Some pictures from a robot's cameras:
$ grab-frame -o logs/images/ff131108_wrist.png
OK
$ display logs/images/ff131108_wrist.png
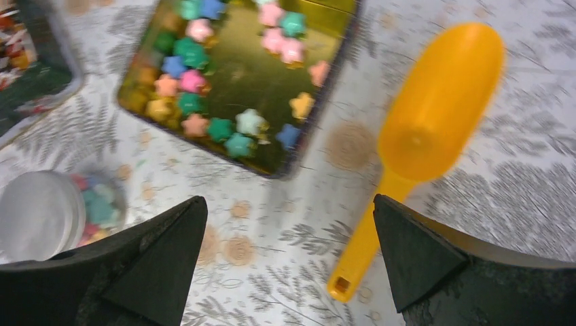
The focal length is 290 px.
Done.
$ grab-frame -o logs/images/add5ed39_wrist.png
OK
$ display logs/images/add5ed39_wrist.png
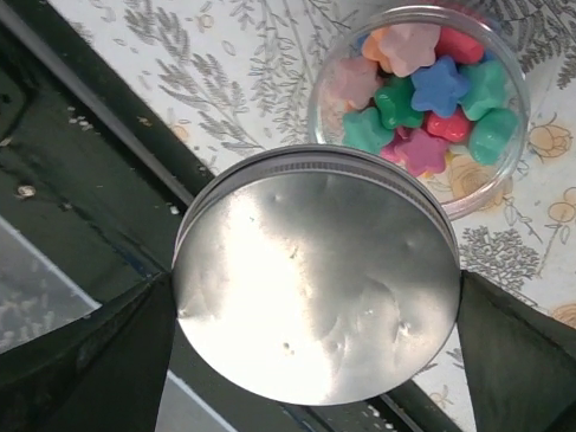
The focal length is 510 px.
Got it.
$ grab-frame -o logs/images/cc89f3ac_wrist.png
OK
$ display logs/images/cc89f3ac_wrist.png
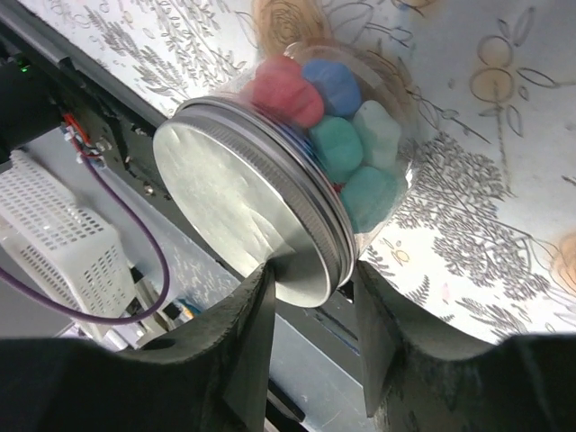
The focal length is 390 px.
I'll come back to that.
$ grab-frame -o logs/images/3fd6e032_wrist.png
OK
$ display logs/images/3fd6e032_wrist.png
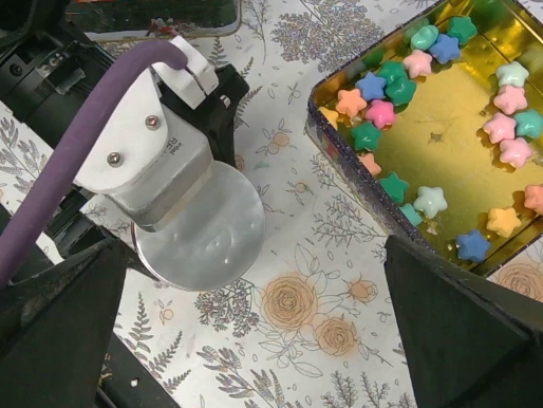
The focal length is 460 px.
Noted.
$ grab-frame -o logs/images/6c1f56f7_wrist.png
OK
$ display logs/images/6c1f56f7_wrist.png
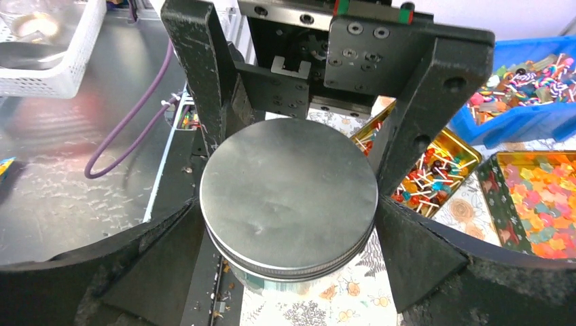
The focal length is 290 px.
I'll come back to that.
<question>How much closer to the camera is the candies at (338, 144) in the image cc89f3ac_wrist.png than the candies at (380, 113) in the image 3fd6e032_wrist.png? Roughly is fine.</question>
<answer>9 in</answer>
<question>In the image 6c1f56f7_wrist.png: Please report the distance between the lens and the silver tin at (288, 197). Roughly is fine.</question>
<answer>around 5 in</answer>
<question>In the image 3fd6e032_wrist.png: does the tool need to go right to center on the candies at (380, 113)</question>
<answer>yes</answer>
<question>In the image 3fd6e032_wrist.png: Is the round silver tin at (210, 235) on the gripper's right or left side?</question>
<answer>left</answer>
